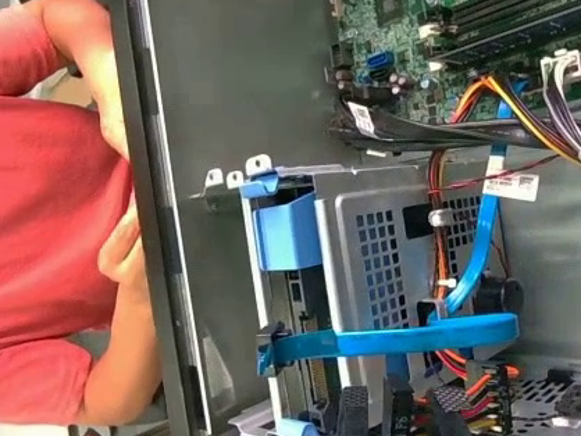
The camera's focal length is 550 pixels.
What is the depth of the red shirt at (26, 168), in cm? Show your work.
Physical size ≈ 52.0 cm
Opposite edges: (26, 13), (26, 421)
Size in pixels = 421 - 13 = 408 px
Depth = focal length * physical size / size in pixels = 550 * 52.0 / 408 = 70.1 cm
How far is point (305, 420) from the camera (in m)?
0.230
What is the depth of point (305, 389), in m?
0.230
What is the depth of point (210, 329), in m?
0.270
